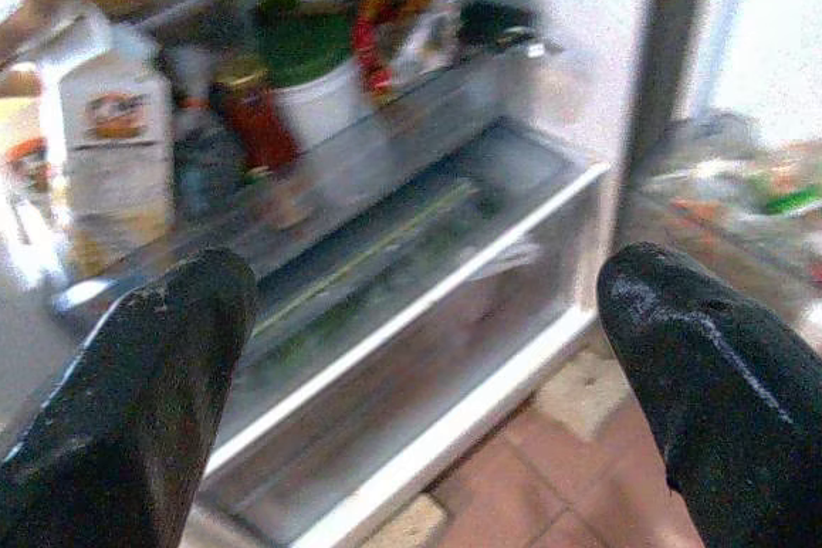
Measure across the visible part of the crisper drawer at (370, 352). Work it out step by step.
True size ~ 47.4 cm
Edge pixels: (205, 499), (582, 165)
Size in the image = sqrt((582 - 205)**2 + (499 - 165)**2) = 504 px
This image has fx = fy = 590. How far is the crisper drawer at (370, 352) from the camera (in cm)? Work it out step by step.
Distance = focal length * true size / size in the image = 590 * 47.4 / 504 = 55.5 cm
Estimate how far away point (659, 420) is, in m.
0.081
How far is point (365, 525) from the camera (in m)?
0.692
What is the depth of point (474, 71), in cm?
57.2
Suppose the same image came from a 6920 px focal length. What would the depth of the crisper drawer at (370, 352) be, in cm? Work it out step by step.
Distance = focal length * true size / size in the image = 6920 * 47.4 / 504 = 650.8 cm
